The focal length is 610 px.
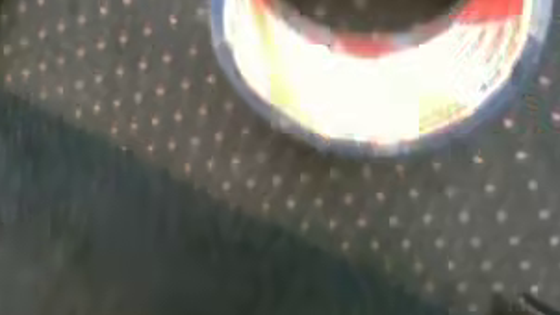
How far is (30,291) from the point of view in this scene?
317 millimetres

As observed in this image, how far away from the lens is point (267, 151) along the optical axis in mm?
339

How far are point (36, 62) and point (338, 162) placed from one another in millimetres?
190

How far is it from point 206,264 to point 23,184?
119mm

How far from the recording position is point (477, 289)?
14.20 inches

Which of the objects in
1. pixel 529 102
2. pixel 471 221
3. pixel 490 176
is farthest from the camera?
pixel 471 221

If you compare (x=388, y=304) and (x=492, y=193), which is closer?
(x=492, y=193)

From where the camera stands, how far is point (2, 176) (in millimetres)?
349

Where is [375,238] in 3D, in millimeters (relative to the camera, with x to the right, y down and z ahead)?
(53, 46, 360)

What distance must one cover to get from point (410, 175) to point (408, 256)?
0.07 metres

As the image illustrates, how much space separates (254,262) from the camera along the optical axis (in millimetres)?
355

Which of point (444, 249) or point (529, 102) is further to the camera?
point (444, 249)

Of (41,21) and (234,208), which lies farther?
(234,208)

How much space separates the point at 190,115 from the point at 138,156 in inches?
2.23

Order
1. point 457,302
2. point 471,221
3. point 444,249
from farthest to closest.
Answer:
point 457,302 > point 444,249 > point 471,221

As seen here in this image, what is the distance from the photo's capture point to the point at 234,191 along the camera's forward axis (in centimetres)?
37.5

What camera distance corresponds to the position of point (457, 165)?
0.981ft

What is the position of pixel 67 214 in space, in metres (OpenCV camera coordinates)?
(-0.124, 0.033, 0.344)

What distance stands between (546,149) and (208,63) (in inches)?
6.27

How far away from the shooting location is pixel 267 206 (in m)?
0.37

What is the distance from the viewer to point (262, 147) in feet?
1.11

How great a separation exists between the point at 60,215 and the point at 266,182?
0.12 m

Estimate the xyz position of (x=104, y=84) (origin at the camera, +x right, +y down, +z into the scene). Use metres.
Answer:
(-0.103, -0.043, 0.346)
